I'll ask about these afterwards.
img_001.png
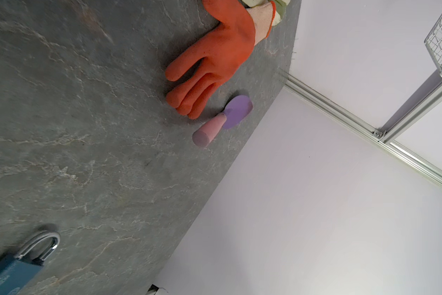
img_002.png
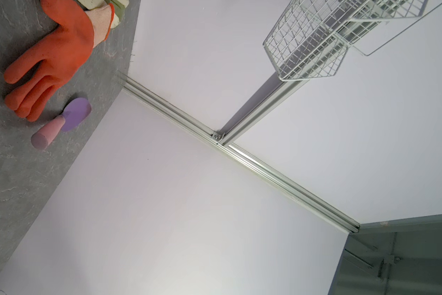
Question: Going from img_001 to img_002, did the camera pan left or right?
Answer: Right.

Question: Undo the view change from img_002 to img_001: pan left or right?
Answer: Right.

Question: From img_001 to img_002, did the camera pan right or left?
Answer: Right.

